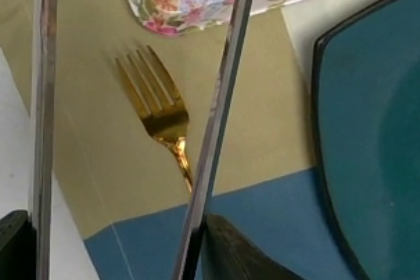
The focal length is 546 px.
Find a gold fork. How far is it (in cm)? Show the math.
Location: (161, 110)
Opposite edges: (145, 127), (184, 104)
Span in pixels = √((184 - 145)² + (127 - 104)²) = 45 px
Actual span ≈ 2.6 cm
Depth = focal length × actual span / span in pixels = 546 × 2.6 / 45 = 31.5 cm
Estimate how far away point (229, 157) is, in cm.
32.1
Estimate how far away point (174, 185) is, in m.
0.330
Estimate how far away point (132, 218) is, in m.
0.339
